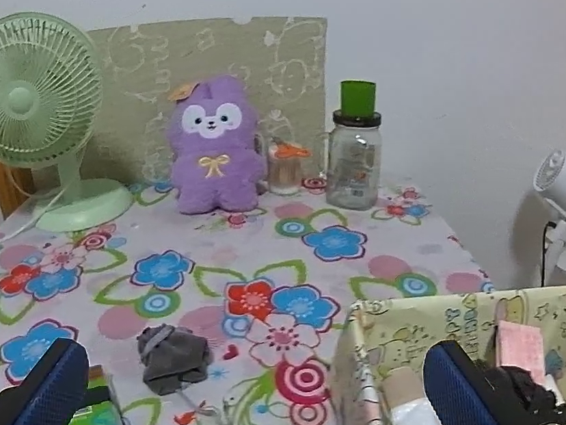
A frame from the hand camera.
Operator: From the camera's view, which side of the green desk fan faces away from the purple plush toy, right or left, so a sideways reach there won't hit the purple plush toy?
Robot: Left.
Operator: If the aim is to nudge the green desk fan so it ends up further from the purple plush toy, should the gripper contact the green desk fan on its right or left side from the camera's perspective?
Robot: Right.
